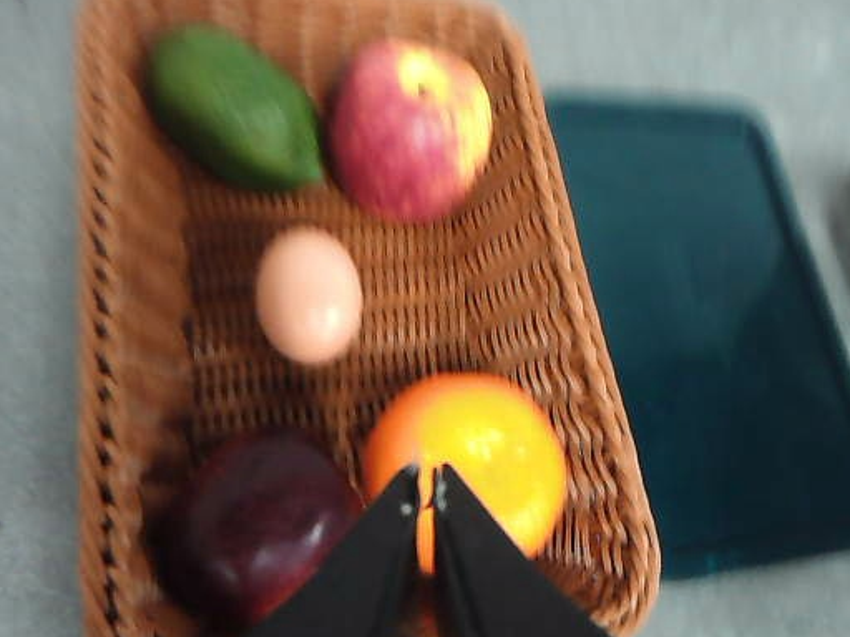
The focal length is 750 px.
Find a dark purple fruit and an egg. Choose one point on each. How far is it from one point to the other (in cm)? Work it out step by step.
Dark purple fruit: pixel (254, 521), depth ≈ 24.0 cm
Egg: pixel (309, 294), depth ≈ 29.7 cm
Gap across the image ≈ 7.4 cm
Depth gap = 29.7 − 24.0 = 5.7 cm
Distance = √(gap across the image² + depth gap²) = √(7.4² + 5.7²) = 9.3 cm
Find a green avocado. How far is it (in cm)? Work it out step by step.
Pixel: (234, 108)
Edge pixels: (197, 162), (277, 64)
Size in the image = √((277 − 197)² + (162 − 64)²) = 127 px
True size ≈ 5.4 cm
Depth = focal length × true size / size in the image = 750 × 5.4 / 127 = 31.9 cm
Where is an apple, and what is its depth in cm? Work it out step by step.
Pixel: (412, 128)
Edge pixels: (378, 212), (439, 51)
Size in the image = √((439 − 378)² + (212 − 51)²) = 172 px
True size ≈ 7.7 cm
Depth = focal length × true size / size in the image = 750 × 7.7 / 172 = 33.6 cm
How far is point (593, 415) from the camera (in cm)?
30.5
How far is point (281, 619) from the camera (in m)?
0.08
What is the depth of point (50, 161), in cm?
33.8
